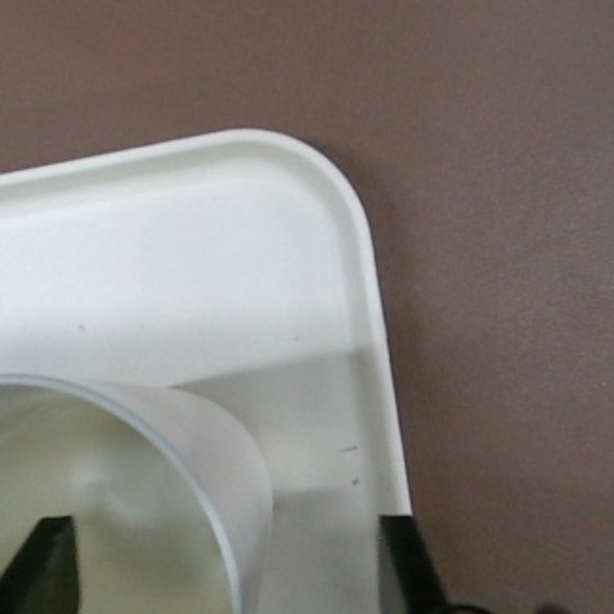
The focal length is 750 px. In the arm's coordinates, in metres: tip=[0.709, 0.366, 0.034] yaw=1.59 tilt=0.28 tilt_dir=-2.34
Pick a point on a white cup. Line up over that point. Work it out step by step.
White cup: pixel (196, 547)
Going straight down, the gripper lands at: (255, 507)
Offset right in the image: about -0.014 m
Offset up in the image: about -0.009 m
Image right, in the arm's axes = (cos(yaw), sin(yaw)) = (cos(1.59), sin(1.59)) = (-0.019, 1.000)
Image up, in the arm's axes = (-sin(yaw), cos(yaw)) = (-1.000, -0.019)
Move = offset right * image right + offset up * image up = -0.014 * (-0.019, 1.000) + (-0.009) * (-1.000, -0.019) = (0.009, -0.014) m
Target = tip + move = (0.709, 0.366) + (0.009, -0.014) = (0.718, 0.352) m
Distance to move = sqrt(0.009^2 + (-0.014)^2) = 0.017 m
Lined up before the move (within 0.02 m)? 0.017 < 0.02, so yes
